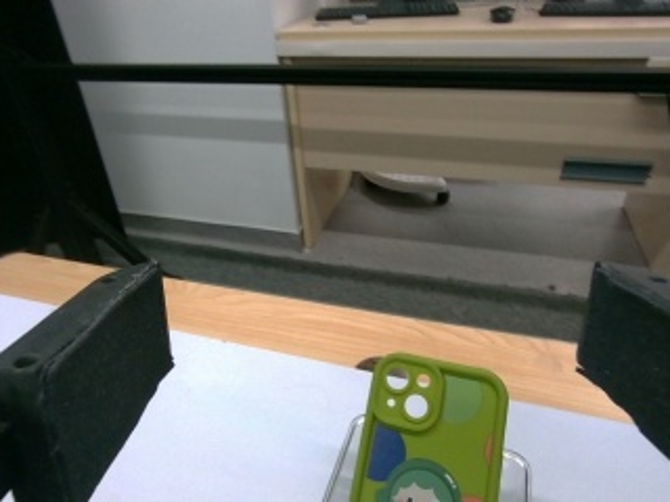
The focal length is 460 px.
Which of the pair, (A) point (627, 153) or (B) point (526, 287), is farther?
(B) point (526, 287)

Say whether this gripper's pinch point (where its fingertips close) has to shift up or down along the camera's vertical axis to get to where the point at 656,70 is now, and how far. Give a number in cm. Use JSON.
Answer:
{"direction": "up", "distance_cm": 33.0}

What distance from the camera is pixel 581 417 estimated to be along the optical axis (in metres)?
0.345

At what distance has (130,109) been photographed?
157.6 centimetres

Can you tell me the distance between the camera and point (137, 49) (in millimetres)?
1423

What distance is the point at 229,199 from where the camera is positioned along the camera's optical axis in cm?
167.0

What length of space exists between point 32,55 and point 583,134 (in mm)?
1538

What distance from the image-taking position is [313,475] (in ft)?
1.046

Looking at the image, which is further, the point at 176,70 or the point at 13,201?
the point at 13,201

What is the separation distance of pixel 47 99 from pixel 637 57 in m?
1.576

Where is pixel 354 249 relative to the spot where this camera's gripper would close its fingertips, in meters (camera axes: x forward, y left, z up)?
(1.591, -0.066, 0.010)

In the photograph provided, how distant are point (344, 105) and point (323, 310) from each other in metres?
1.003

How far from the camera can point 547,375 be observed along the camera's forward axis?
403 millimetres

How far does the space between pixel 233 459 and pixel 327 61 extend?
1153 mm

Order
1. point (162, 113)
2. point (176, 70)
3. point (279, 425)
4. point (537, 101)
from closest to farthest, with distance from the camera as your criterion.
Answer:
point (279, 425) → point (176, 70) → point (537, 101) → point (162, 113)

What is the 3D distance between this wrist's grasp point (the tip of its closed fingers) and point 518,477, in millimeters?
192

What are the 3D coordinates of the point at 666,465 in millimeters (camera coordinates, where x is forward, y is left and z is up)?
(311, -227, -147)

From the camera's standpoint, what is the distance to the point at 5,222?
1.458 m

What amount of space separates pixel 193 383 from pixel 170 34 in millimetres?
1292

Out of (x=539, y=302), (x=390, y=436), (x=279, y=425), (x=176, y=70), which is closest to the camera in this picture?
(x=390, y=436)

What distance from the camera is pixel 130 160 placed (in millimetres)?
1704

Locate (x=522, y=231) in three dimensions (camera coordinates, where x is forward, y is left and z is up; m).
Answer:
(1.739, -0.716, 0.076)

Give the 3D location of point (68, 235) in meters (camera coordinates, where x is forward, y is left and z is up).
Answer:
(1.532, 0.908, 0.053)

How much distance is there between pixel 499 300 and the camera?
142.4 centimetres

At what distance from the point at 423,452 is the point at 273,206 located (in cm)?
143.0

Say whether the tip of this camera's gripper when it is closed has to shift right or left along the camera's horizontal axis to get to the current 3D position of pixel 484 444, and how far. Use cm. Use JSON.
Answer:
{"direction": "right", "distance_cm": 7.3}

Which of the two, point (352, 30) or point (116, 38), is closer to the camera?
point (352, 30)
